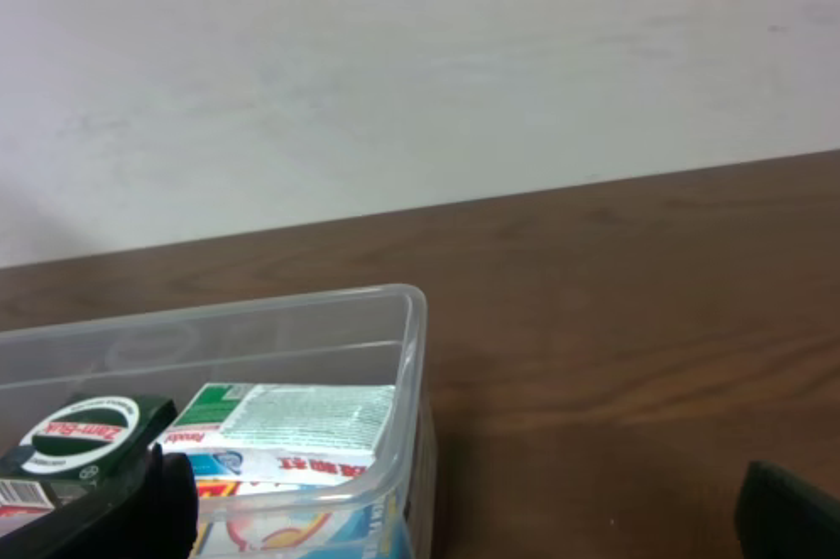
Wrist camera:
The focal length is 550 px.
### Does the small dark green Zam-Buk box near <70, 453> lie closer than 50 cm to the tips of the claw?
yep

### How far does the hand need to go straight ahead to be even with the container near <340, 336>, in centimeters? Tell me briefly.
The container near <340, 336>: 19.2 cm.

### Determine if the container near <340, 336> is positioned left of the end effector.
yep

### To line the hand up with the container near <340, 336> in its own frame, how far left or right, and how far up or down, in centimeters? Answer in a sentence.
The in-plane displacement from the gripper axis to the container near <340, 336> amounts to 6.9 cm left and 7.1 cm down.

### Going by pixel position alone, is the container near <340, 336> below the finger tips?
Nope.

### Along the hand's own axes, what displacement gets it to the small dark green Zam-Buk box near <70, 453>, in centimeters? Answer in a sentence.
It's 20.0 cm left, 11.2 cm down and 14.4 cm forward.

